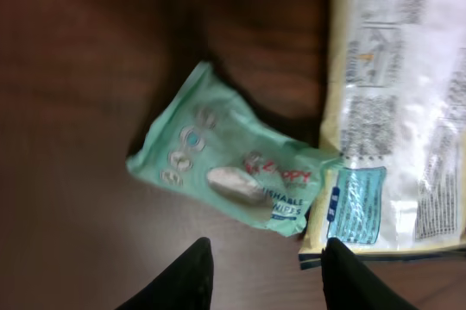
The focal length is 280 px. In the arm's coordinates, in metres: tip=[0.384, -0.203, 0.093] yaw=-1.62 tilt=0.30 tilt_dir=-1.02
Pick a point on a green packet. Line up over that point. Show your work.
Green packet: pixel (214, 156)
Where the gripper would land: (233, 183)
Offset right in the picture: about -0.010 m
Offset up in the picture: about 0.015 m
Picture right, in the arm's axes = (cos(yaw), sin(yaw)) = (cos(-1.62), sin(-1.62)) = (-0.049, -0.999)
Picture up, in the arm's axes = (-sin(yaw), cos(yaw)) = (0.999, -0.049)
Move = offset right * picture right + offset up * picture up = -0.010 * (-0.049, -0.999) + 0.015 * (0.999, -0.049) = (0.015, 0.009) m
Target = tip + move = (0.384, -0.203) + (0.015, 0.009) = (0.399, -0.194) m
Distance to move = sqrt(0.015^2 + 0.009^2) = 0.017 m
Lined up to begin with (within 0.02 m)? 0.017 < 0.02, so yes
